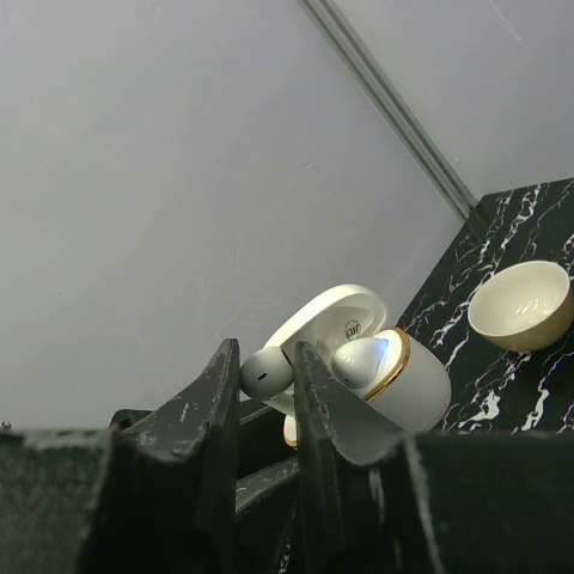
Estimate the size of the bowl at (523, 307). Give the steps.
Real span: about 11.2 cm
Edges: (469, 322), (573, 294)
Apparent span = sqrt((573 - 469)^2 + (322 - 294)^2) = 108 px
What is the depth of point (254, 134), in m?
0.70
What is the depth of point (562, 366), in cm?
50.0
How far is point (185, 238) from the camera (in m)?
0.66
